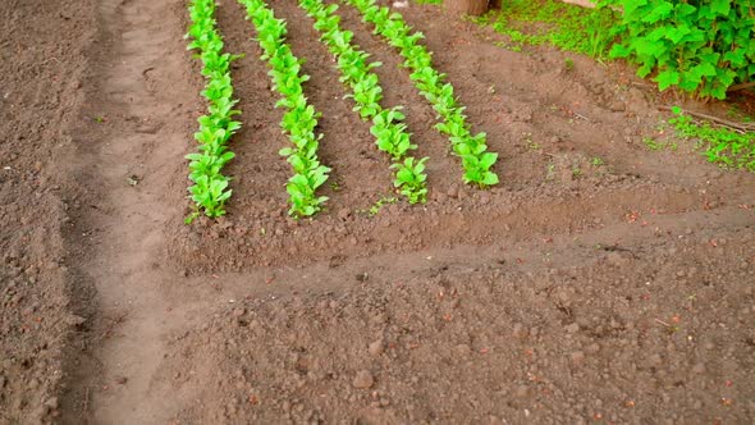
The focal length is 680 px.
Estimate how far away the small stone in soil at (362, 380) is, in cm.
369.9
